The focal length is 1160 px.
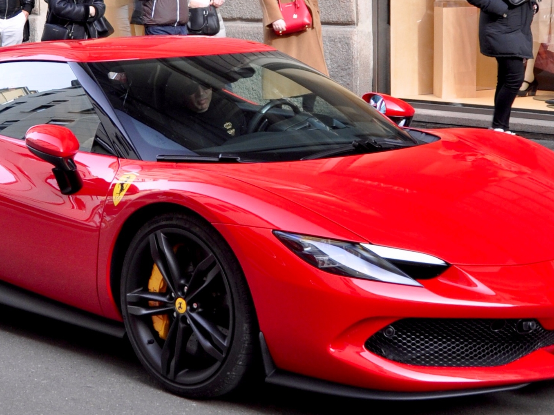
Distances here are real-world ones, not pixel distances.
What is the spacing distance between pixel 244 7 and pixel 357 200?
27.3 ft

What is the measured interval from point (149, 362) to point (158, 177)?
0.67 m

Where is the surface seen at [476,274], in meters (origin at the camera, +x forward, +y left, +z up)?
(3.65, -0.62, -0.21)

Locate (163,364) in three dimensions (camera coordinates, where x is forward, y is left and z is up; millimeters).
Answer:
(4115, 406, -561)

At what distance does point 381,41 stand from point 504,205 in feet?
25.0

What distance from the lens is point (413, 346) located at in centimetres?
367

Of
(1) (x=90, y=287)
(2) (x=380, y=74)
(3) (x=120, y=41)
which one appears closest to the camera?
(1) (x=90, y=287)

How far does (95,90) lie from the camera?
454 centimetres

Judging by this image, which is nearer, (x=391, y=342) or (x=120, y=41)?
(x=391, y=342)

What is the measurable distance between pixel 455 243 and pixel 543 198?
26.6 inches

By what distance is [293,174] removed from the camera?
4.11 meters

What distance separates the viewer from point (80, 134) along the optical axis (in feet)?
14.7

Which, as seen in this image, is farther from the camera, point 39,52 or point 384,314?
point 39,52

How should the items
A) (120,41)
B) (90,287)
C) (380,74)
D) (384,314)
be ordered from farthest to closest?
(380,74)
(120,41)
(90,287)
(384,314)

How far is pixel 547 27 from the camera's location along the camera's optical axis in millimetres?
10503

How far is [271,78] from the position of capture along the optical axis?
4934 millimetres

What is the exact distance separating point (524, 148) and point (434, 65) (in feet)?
21.5

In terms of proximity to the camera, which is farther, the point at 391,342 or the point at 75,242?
the point at 75,242

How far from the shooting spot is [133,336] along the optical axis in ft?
13.8

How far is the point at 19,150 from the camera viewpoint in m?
4.62

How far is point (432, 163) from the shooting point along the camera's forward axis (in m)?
4.47

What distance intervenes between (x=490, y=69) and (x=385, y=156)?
6826 millimetres

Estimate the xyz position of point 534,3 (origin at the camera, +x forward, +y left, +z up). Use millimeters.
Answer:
(8883, -1944, 1549)
